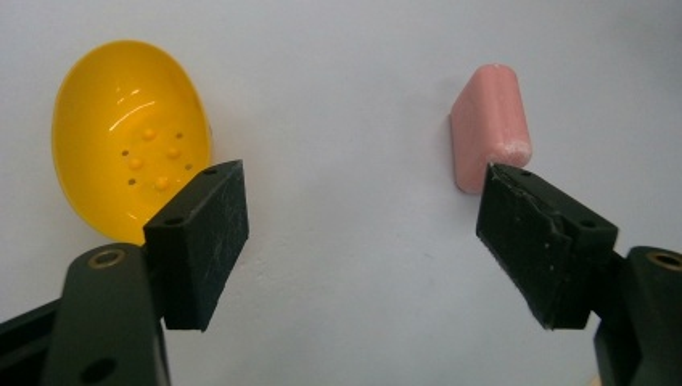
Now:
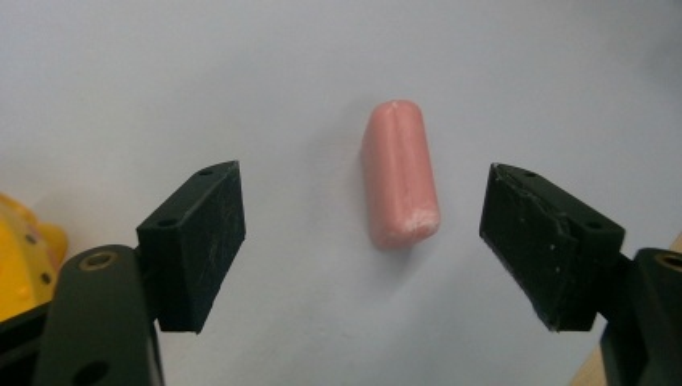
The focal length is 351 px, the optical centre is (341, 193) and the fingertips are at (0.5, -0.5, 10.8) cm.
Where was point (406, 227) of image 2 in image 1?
[505, 150]
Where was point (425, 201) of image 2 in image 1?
[521, 135]
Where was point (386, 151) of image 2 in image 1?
[488, 97]
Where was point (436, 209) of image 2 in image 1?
[529, 143]
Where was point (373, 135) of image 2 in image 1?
[473, 88]
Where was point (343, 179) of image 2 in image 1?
[431, 134]
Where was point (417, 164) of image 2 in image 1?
[514, 109]
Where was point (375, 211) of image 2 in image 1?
[468, 150]
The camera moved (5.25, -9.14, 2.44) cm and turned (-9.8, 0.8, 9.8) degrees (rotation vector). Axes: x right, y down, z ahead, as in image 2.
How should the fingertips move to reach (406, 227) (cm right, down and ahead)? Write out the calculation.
In image 1: (505, 150)
Lens distortion: small
With the camera's turn undone = (505, 150) rotated by (9.8, -0.8, -9.8) degrees = (491, 59)
Disparity in y = 59 − 227 = -168 px
Pixels from centre = 59 − 193 = -134 px
Depth = (focal length × move down − pixels from centre × move ahead) ÷ disparity = (351 × (-9.14) − (-134) × 2.44) ÷ (-168) = (-3208.14 − (-326.96)) ÷ (-168) = -2881.18 ÷ (-168) = 17.1 cm
Right of the camera = (x − centre x) × depth ÷ focal length = (406 − 341) × 17.1 ÷ 351 = 3.2 cm
Down from the camera = (y − centre y) × depth ÷ focal length = (227 − 193) × 17.1 ÷ 351 = 1.7 cm
From the fingertips = (right, down, depth) − fingertips = (3.2, 1.7, 17.1) − (0.5, -0.5, 10.8) = (2.7, 2.2, 6.3) cm
Is that point where the fingertips would close? no
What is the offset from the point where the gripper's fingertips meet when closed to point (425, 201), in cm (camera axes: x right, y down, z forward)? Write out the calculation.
In image 1: (521, 135)
Lens distortion: small
With the camera's turn undone = (521, 135) rotated by (9.8, -0.8, -9.8) degrees = (506, 40)
Disparity in y = 40 − 201 = -161 px
Pixels from centre = 40 − 193 = -153 px
Depth = (focal length × move down − pixels from centre × move ahead) ÷ disparity = (351 × (-9.14) − (-153) × 2.44) ÷ (-161) = (-3208.14 − (-373.32)) ÷ (-161) = -2834.82 ÷ (-161) = 17.6 cm
Right of the camera = (x − centre x) × depth ÷ focal length = (425 − 341) × 17.6 ÷ 351 = 4.2 cm
Down from the camera = (y − centre y) × depth ÷ focal length = (201 − 193) × 17.6 ÷ 351 = 0.4 cm
From the fingertips = (right, down, depth) − fingertips = (4.2, 0.4, 17.6) − (0.5, -0.5, 10.8) = (3.7, 0.9, 6.8) cm
Is that point where the fingertips would close? no
